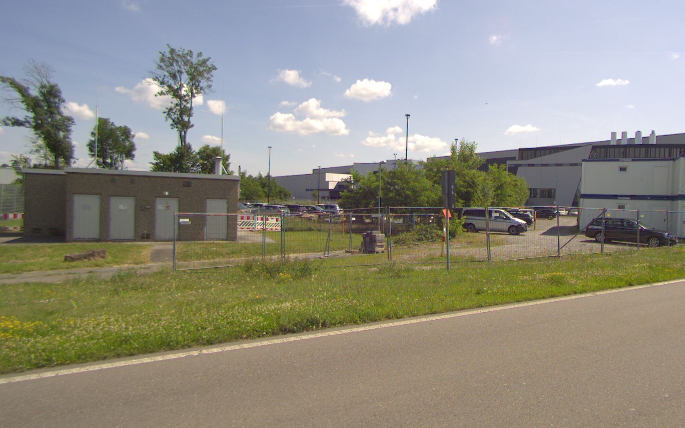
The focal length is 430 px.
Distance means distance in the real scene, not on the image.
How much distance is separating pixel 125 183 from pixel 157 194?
4.74 feet

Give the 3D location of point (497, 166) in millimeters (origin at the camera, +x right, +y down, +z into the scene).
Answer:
(18749, -5461, 50886)

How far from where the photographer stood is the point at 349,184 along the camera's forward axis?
36.9 meters

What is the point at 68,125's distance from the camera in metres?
63.5

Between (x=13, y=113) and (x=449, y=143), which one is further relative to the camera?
(x=13, y=113)

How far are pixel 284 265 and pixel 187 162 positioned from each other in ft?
207

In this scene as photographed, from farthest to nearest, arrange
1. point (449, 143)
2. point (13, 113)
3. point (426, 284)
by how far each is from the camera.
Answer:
point (13, 113) → point (449, 143) → point (426, 284)

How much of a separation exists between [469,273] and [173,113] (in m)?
69.5

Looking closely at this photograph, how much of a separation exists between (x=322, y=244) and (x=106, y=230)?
34.2ft

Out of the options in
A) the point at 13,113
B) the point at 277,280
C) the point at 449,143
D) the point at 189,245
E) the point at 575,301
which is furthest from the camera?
the point at 13,113

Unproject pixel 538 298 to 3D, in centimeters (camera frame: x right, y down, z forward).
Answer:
(335, 139, 716)

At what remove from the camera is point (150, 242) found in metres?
20.5

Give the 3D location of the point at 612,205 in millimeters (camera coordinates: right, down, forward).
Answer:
(20974, -678, 32023)

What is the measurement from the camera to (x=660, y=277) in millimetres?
9463

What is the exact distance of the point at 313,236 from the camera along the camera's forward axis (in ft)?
81.9

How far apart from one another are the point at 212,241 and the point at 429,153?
22705mm

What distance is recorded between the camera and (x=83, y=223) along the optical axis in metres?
21.2

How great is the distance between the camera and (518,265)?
11216mm

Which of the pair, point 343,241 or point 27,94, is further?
point 27,94

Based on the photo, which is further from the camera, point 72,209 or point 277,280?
point 72,209

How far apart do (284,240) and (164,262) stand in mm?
8464

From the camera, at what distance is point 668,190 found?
30.2 m

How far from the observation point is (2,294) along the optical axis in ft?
28.0
